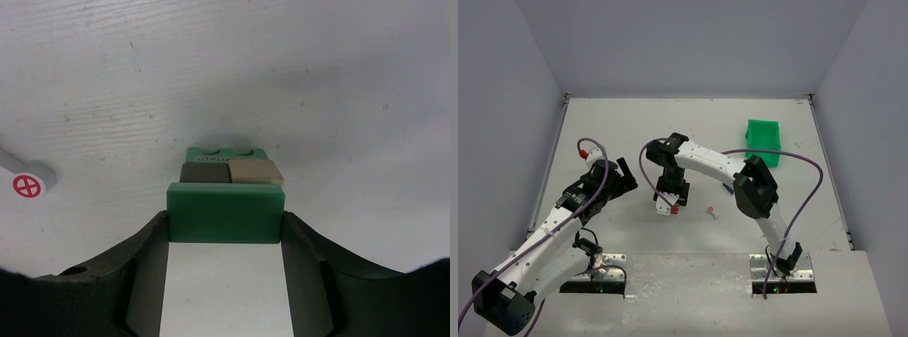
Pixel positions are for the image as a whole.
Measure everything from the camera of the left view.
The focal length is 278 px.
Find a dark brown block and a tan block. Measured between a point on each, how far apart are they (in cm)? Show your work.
Dark brown block: at (204, 173), depth ≈ 15.9 cm
Tan block: at (257, 171), depth ≈ 16.2 cm
Gap across the image ≈ 3.0 cm
Depth gap = 16.2 − 15.9 = 0.3 cm
Total distance = √(gap across the image² + depth gap²) = √(3.0² + 0.3²) = 3.0 cm
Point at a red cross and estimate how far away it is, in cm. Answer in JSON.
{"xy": [28, 186], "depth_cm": 19.0}
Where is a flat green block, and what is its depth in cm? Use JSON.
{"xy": [225, 213], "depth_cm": 13.6}
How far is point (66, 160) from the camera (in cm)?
19.9
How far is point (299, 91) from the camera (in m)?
0.20
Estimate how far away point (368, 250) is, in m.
0.27
